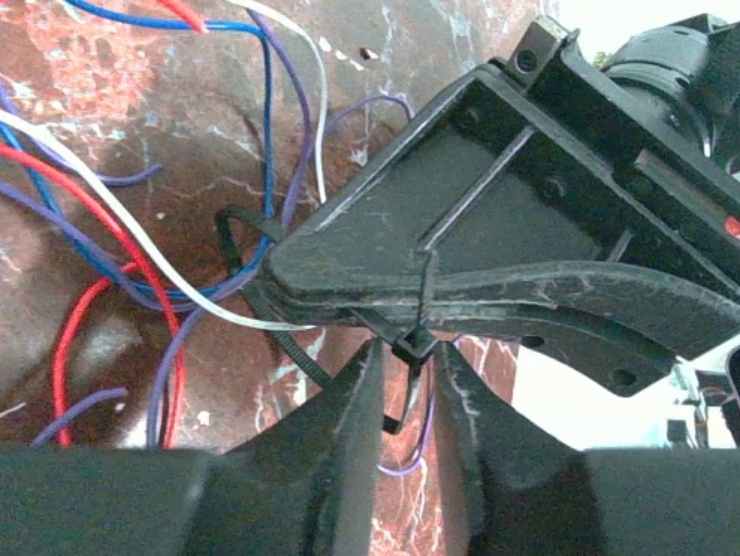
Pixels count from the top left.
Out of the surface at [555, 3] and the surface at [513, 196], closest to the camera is the surface at [513, 196].
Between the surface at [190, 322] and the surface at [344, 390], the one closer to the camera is the surface at [344, 390].
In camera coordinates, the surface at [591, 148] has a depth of 15.5 centimetres.
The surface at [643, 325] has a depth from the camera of 15.2 centimetres.
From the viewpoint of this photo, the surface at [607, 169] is 15.2 centimetres away.
